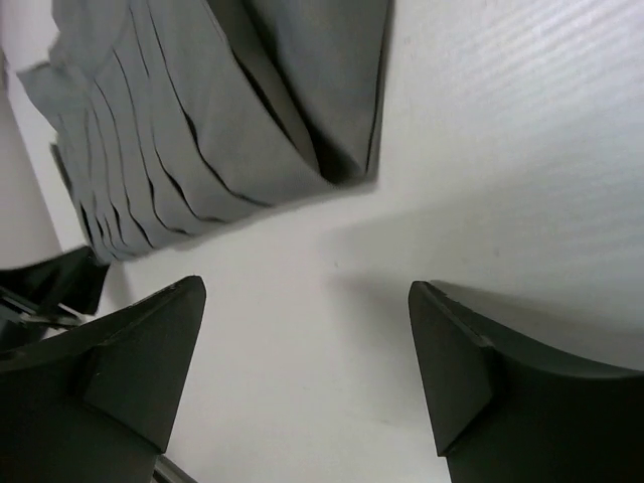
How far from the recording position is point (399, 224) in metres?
0.16

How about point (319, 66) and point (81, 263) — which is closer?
point (319, 66)

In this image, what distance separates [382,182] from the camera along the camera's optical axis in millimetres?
157

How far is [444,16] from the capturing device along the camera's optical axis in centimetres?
12.3

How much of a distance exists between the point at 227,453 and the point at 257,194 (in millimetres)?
301

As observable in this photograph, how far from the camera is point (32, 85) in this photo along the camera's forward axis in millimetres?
376

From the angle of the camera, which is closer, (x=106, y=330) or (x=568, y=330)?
(x=106, y=330)

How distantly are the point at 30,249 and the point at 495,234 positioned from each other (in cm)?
89.6

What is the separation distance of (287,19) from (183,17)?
0.06 m

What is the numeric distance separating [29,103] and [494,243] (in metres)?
0.76

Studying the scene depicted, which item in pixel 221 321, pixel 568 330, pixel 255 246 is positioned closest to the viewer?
pixel 568 330

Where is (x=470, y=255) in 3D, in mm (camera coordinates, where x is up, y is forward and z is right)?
(-3, 137, 52)

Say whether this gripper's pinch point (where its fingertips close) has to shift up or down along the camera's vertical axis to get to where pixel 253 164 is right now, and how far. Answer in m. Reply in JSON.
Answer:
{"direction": "up", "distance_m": 0.052}

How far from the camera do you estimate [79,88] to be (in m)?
0.33

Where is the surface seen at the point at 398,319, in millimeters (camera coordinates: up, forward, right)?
(-31, 170, 33)

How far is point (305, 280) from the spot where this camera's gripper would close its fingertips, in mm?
62

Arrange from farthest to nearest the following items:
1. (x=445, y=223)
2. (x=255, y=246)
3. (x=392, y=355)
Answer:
(x=255, y=246) > (x=392, y=355) > (x=445, y=223)

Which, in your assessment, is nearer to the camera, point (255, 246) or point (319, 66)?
point (319, 66)

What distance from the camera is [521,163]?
0.12 metres

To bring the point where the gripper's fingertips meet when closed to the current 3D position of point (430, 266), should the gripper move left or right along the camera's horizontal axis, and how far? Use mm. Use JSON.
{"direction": "right", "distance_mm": 48}

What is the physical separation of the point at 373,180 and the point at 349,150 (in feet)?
0.05

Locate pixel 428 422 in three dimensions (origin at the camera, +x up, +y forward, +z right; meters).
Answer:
(-0.077, 0.173, 0.047)

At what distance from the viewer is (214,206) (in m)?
0.21

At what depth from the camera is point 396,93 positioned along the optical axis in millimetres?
142

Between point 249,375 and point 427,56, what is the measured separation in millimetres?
246

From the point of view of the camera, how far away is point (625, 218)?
102 millimetres

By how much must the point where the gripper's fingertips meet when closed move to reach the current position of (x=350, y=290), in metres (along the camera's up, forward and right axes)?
(-0.004, 0.038, 0.020)
